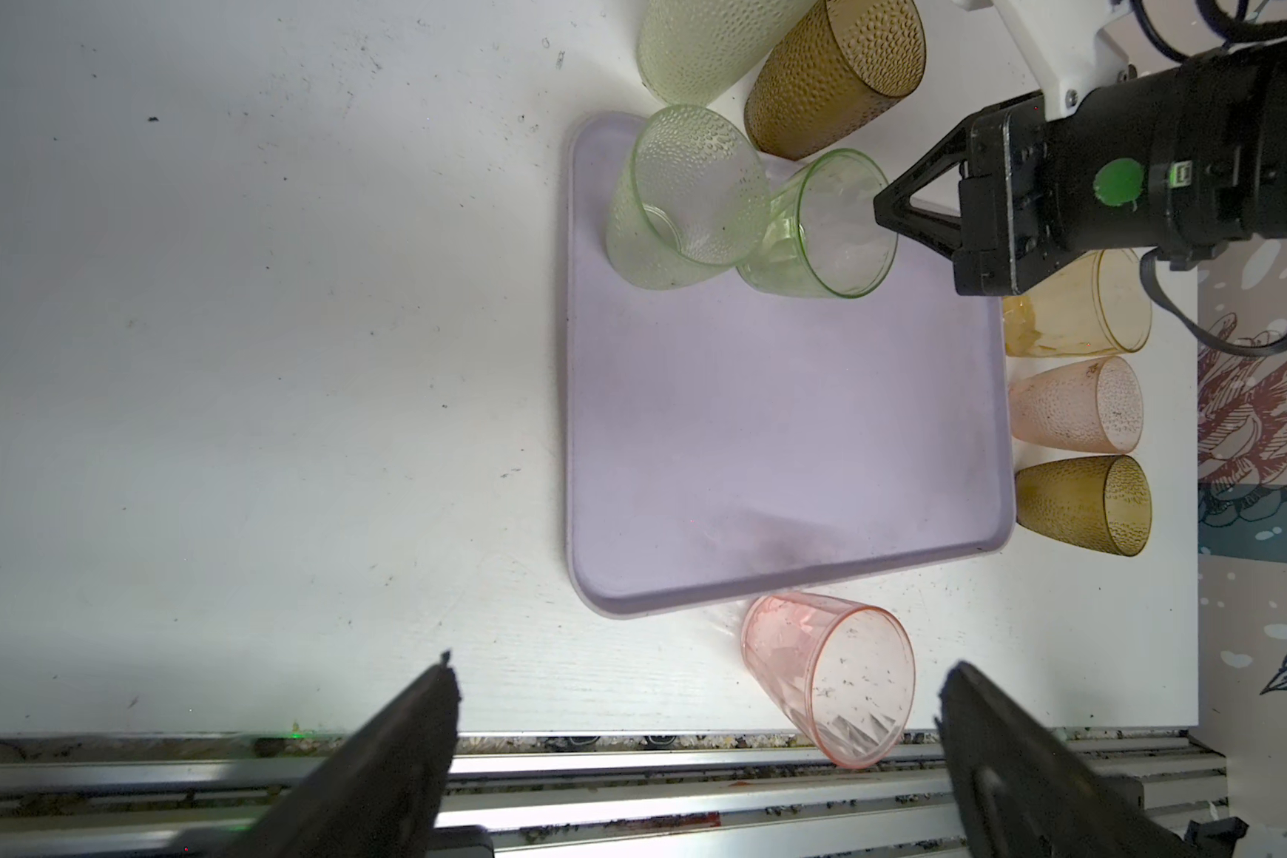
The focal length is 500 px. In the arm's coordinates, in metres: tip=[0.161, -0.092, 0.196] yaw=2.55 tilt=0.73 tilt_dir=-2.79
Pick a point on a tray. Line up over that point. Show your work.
Tray: pixel (791, 437)
Spot straight below the gripper: (522, 544)
Error right in the picture ≈ 0.172 m
Error up in the picture ≈ 0.054 m
Picture right, in the arm's axes = (cos(yaw), sin(yaw)) = (cos(2.55), sin(2.55)) = (-0.830, 0.558)
Picture up, in the arm's axes = (-sin(yaw), cos(yaw)) = (-0.558, -0.830)
Move = error right * picture right + error up * picture up = 0.172 * (-0.830, 0.558) + 0.054 * (-0.558, -0.830) = (-0.173, 0.051) m
Target = tip + move = (0.161, -0.092) + (-0.173, 0.051) = (-0.012, -0.041) m
Length of the move = sqrt((-0.173)^2 + 0.051^2) = 0.180 m
Lined up before the move (within 0.02 m)? 0.180 >= 0.02, so no
